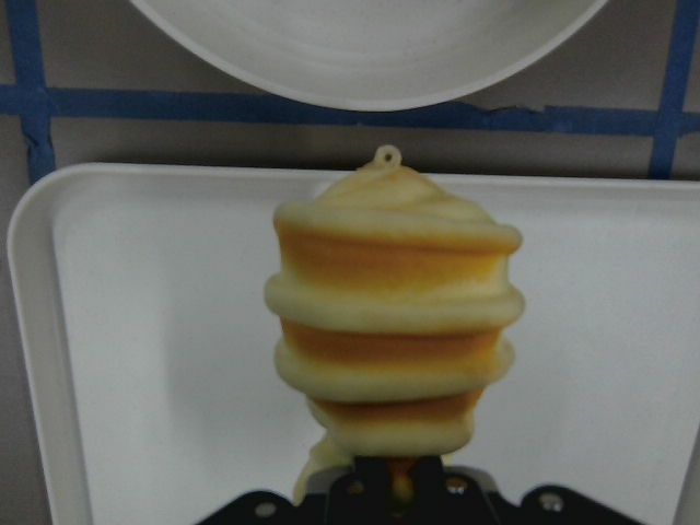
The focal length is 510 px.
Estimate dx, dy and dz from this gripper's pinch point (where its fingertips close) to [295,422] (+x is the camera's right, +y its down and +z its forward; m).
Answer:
(-0.037, 0.013, 0.065)

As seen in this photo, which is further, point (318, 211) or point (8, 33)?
point (8, 33)

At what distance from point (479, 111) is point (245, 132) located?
89 millimetres

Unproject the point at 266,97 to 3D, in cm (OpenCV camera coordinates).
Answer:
(-3.2, -6.0, 18.7)

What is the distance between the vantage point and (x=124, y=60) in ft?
0.588

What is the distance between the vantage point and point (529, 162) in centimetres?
20.1

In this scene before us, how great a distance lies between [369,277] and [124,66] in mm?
129

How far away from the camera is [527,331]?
221 millimetres

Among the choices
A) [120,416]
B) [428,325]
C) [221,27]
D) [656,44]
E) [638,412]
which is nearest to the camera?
[428,325]

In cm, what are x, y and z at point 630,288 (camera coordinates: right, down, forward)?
(12.0, 1.1, 21.9)

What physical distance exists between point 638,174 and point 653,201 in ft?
0.043

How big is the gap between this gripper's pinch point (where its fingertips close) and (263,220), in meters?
0.095

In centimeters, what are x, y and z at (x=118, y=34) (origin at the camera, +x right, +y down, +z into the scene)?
(-8.1, -8.0, 17.7)

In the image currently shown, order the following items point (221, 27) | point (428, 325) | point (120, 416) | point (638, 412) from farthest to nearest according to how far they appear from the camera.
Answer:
point (638, 412) > point (120, 416) > point (221, 27) > point (428, 325)

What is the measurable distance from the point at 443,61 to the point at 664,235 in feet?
0.399

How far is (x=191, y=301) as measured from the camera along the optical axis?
0.673 ft

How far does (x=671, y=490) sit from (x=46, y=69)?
1.093 feet

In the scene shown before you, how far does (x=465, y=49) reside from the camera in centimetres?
17.5

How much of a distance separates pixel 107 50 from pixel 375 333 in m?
0.143

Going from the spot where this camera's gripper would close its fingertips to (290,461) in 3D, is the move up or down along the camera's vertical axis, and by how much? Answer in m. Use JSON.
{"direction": "down", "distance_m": 0.032}

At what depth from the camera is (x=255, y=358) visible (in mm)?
214

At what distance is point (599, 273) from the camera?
0.216m

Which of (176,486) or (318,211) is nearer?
(318,211)

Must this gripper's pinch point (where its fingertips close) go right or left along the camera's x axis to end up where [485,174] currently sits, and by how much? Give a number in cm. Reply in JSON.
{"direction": "right", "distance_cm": 4.1}

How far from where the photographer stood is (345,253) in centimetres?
11.5

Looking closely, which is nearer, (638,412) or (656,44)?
(656,44)

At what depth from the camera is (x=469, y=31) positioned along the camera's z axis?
17.7 cm
